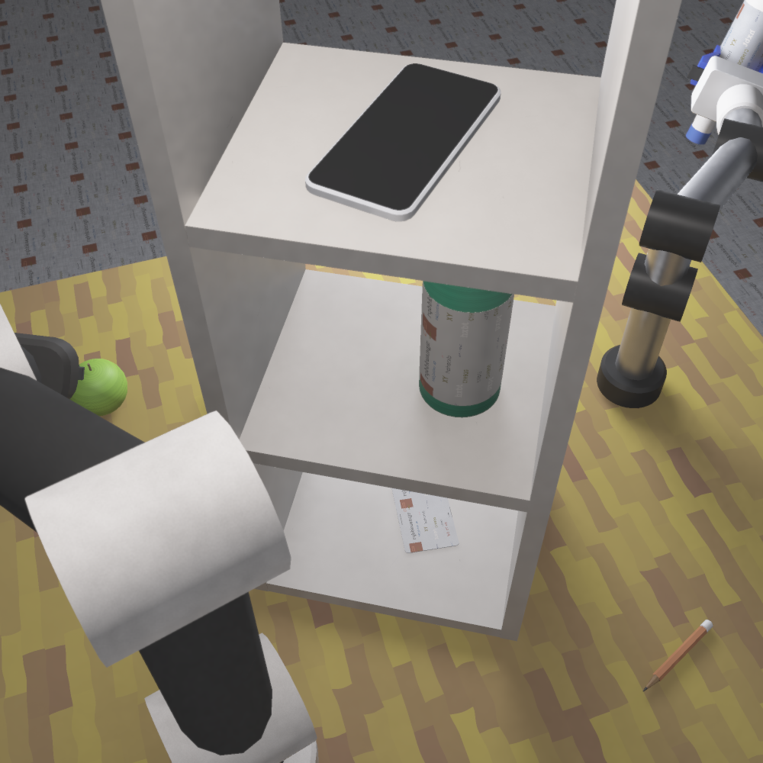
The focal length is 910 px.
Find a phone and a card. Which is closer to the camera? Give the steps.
Phone: at (404, 142), depth ≈ 56.1 cm
Card: at (424, 521), depth ≈ 90.9 cm
Compare the depths: 56.1 < 90.9
Answer: phone
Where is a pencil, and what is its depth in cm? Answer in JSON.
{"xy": [679, 653], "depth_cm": 82.9}
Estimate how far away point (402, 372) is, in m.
0.744
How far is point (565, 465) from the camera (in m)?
0.971
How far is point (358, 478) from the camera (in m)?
0.692
